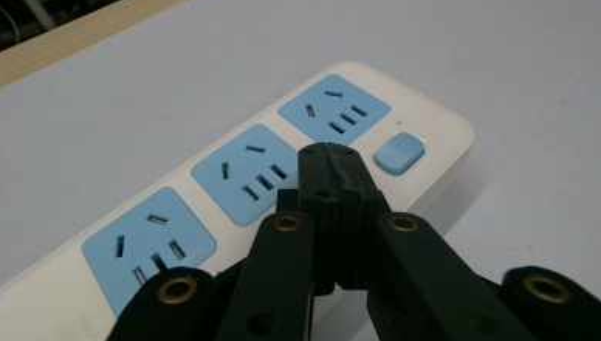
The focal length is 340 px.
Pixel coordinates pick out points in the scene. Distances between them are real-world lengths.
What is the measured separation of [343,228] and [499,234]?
83 mm

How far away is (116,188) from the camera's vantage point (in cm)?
15.9

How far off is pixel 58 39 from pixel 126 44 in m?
0.093

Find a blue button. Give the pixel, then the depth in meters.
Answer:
(398, 152), 0.119 meters

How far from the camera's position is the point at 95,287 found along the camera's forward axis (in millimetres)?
101

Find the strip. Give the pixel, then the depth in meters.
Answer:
[439,127], 0.126 meters

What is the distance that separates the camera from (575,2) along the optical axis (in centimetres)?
21.5

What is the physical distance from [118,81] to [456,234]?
20.6 centimetres

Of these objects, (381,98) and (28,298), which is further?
(381,98)

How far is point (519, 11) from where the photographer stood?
0.214 m

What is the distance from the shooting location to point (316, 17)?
23.0cm

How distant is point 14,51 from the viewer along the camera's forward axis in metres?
0.271

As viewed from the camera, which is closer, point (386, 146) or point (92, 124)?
point (386, 146)

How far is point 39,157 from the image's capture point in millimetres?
175

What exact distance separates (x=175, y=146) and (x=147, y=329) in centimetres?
13.1

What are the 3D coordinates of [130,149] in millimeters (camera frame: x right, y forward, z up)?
(-87, 173, 11)

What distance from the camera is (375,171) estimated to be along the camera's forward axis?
11.7cm

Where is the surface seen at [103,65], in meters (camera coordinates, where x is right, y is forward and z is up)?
(-0.129, 0.218, 0.068)

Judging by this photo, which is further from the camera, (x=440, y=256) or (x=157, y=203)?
(x=157, y=203)
